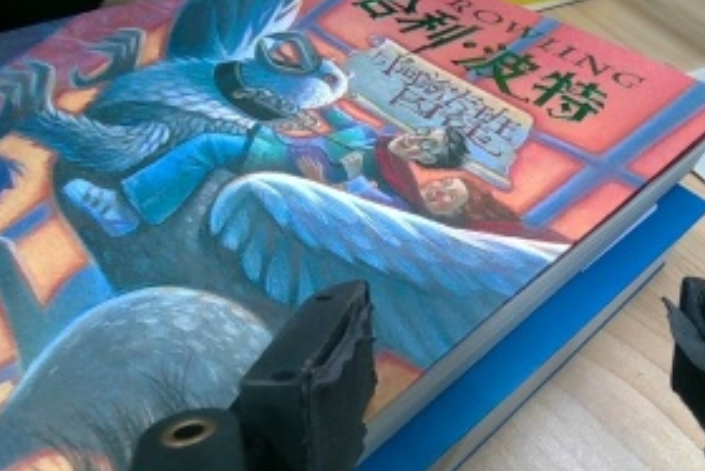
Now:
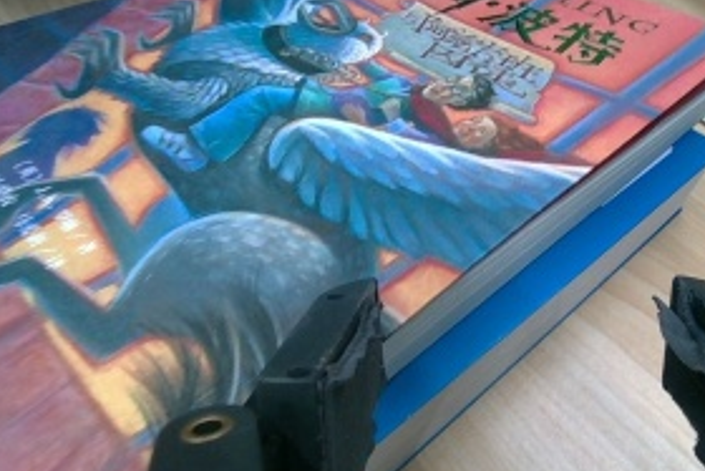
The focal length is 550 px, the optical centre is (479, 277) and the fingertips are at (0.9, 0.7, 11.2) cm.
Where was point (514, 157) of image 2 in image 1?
[486, 229]
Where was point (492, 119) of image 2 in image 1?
[463, 182]
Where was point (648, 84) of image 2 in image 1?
[632, 147]
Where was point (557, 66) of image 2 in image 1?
[536, 121]
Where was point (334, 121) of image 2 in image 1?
[289, 177]
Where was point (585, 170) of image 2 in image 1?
[563, 247]
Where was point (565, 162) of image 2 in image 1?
[541, 238]
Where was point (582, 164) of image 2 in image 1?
[560, 241]
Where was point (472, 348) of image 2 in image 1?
[432, 445]
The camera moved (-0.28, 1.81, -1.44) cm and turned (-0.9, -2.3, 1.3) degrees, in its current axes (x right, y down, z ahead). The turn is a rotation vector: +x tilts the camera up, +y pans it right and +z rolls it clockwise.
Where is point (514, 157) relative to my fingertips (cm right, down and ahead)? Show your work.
In image 1: (486, 229)
Lens distortion: small
Without the rotation = (486, 229) rotated by (0.9, 2.3, -1.3) degrees = (507, 220)
Disparity in y = 220 − 157 = 63 px
Pixels from centre = 220 − 277 = -57 px
Depth = (focal length × move down − pixels from centre × move ahead) / disparity = (550 × 1.81 − (-57) × (-1.44)) / 63 = (995.5 − 82.08) / 63 = 913.42 / 63 = 14.5 cm
Right of the camera = (x − centre x) × depth / focal length = (514 − 479) × 14.5 / 550 = 0.9 cm
Down from the camera = (y − centre y) × depth / focal length = (157 − 277) × 14.5 / 550 = -3.2 cm
From the fingertips = (right, down, depth) − fingertips = (0.9, -3.2, 14.5) − (0.9, 0.7, 11.2) = (0.0, -3.9, 3.3) cm
If I closed now, would that point be between the fingertips? no
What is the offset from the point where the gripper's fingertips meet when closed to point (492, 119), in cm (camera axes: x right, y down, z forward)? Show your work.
In image 1: (463, 182)
Lens distortion: small
Without the rotation = (463, 182) rotated by (0.9, 2.3, -1.3) degrees = (483, 173)
Disparity in y = 173 − 119 = 54 px
Pixels from centre = 173 − 277 = -104 px
Depth = (focal length × move down − pixels from centre × move ahead) / disparity = (550 × 1.81 − (-104) × (-1.44)) / 54 = (995.5 − 149.76) / 54 = 845.74 / 54 = 15.7 cm
Right of the camera = (x − centre x) × depth / focal length = (492 − 479) × 15.7 / 550 = 0.4 cm
Down from the camera = (y − centre y) × depth / focal length = (119 − 277) × 15.7 / 550 = -4.5 cm
From the fingertips = (right, down, depth) − fingertips = (0.4, -4.5, 15.7) − (0.9, 0.7, 11.2) = (-0.5, -5.2, 4.5) cm
If I closed now, would that point be between the fingertips? no
